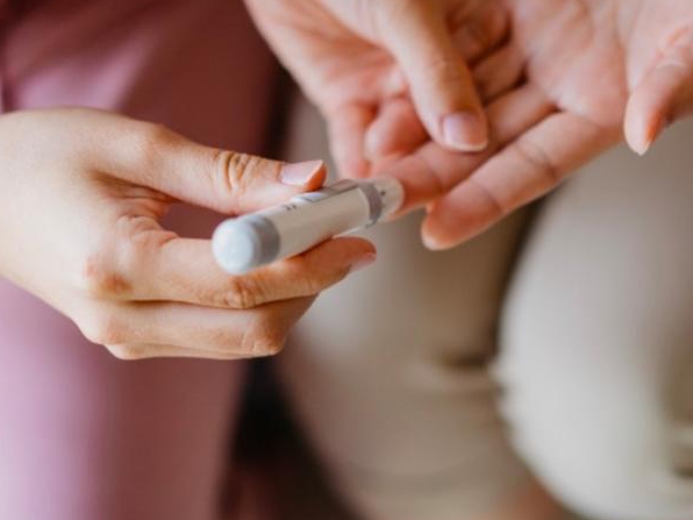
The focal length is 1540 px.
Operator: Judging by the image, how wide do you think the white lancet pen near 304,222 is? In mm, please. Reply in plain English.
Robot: From the image, the width of the white lancet pen near 304,222 is estimated at 19 millimetres.
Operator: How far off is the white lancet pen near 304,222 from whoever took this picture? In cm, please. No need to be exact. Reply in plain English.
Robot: Seen from the camera, the white lancet pen near 304,222 lies at a depth of 58 centimetres.
